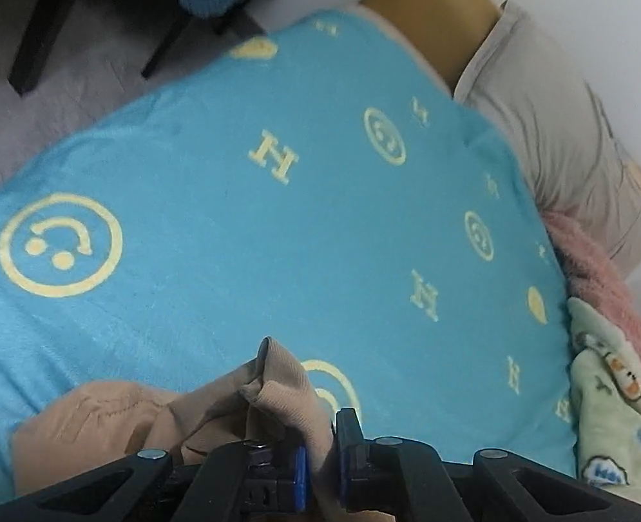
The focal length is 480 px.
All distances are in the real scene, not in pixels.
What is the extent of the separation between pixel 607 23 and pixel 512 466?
1183mm

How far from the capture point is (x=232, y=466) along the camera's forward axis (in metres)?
0.090

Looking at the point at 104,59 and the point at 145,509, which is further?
the point at 104,59

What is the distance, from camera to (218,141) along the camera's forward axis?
0.367 metres

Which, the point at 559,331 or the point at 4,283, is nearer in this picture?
the point at 4,283

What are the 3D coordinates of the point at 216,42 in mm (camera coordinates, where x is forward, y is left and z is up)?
(1131, 266, 566)

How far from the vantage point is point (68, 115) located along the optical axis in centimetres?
73.0

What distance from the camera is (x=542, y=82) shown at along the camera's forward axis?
851 millimetres

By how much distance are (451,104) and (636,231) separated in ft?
1.926

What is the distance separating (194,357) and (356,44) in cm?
57.2

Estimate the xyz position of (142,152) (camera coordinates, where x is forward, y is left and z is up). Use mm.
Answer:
(318, 125, 78)

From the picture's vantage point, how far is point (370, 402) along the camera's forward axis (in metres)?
0.342

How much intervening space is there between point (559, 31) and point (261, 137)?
36.30 inches

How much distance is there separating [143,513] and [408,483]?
4.9 cm

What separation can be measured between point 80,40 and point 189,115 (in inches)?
26.72

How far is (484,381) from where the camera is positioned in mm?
490

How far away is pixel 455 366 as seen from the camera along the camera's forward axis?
1.500 feet

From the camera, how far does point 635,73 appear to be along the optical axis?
91.9 centimetres

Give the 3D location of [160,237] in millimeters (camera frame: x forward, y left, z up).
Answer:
(286, 98, 15)

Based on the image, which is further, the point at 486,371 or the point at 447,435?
the point at 486,371

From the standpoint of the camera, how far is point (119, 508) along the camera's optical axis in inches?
2.66

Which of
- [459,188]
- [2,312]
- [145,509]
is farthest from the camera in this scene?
[459,188]

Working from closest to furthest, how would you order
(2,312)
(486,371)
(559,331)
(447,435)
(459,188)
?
1. (2,312)
2. (447,435)
3. (486,371)
4. (459,188)
5. (559,331)
